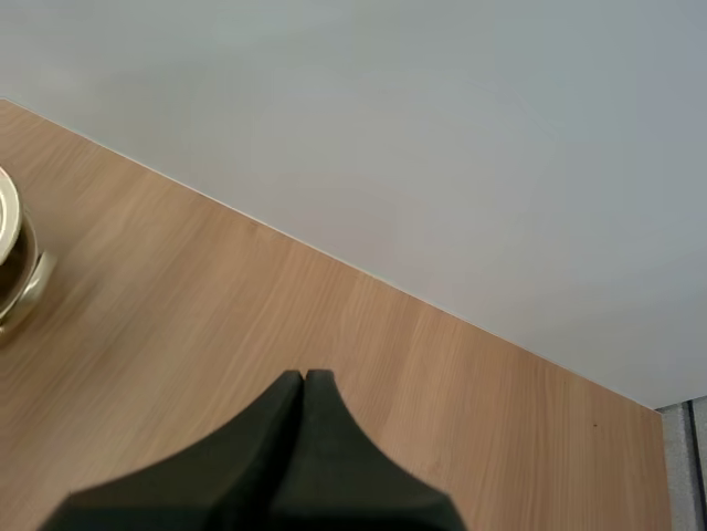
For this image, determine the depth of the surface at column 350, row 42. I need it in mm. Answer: 286 millimetres.
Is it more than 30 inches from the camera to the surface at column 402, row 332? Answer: No.
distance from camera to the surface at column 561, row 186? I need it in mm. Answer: 319 millimetres.
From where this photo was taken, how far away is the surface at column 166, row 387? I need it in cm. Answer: 37.9 centimetres.
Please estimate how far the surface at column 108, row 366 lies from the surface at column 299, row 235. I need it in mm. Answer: 226 millimetres.
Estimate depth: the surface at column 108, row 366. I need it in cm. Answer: 37.3 centimetres.
